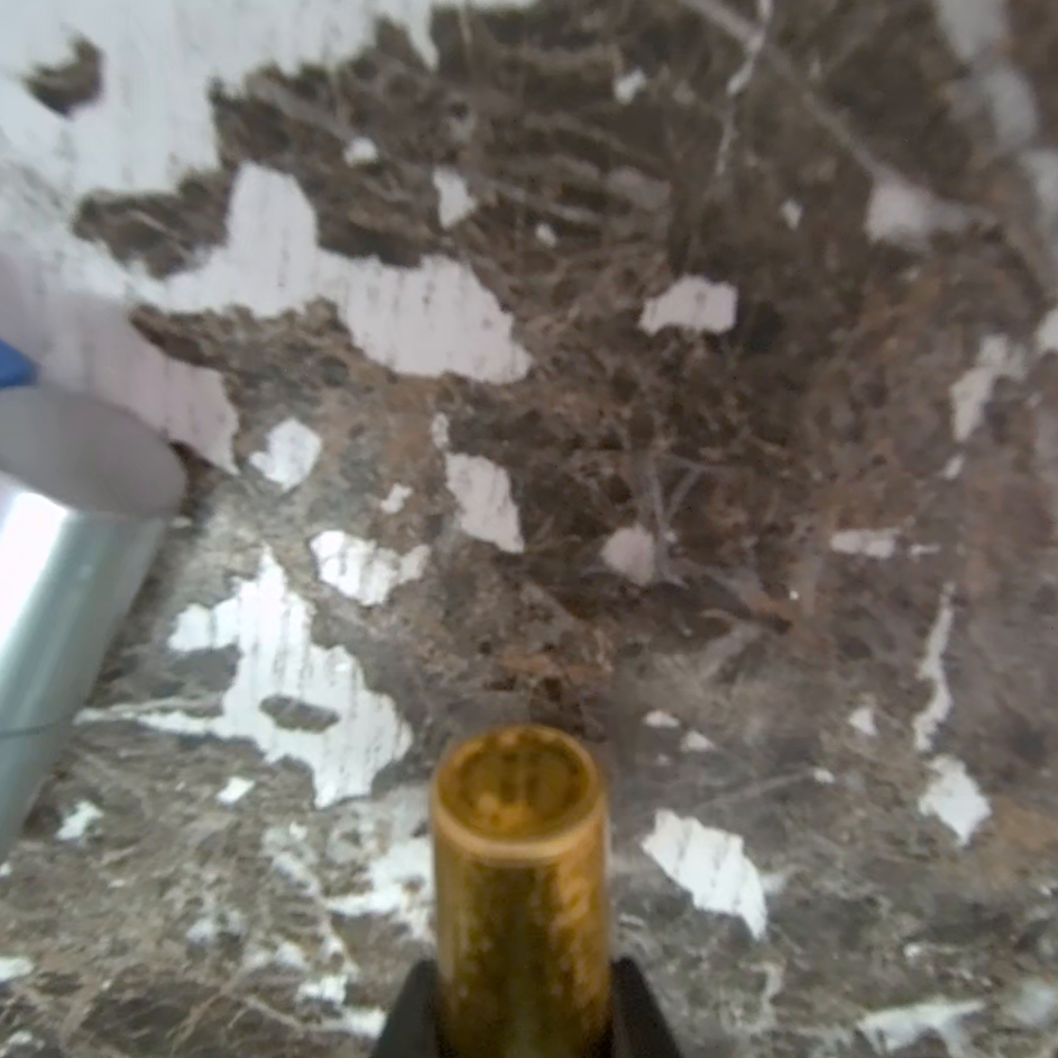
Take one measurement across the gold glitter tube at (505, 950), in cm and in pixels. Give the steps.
Real size ≈ 1.7 cm
Edge pixels: (437, 952), (606, 948)
Apparent size = √((606 − 437)² + (952 − 948)²) = 169 px
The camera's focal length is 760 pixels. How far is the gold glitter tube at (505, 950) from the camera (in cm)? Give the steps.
Depth = focal length × real size / apparent size = 760 × 1.7 / 169 = 7.6 cm
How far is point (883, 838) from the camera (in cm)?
11.7
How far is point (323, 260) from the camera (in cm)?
9.1
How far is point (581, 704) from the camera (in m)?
0.110
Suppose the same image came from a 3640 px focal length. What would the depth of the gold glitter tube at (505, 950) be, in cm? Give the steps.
Depth = focal length × real size / apparent size = 3640 × 1.7 / 169 = 36.6 cm
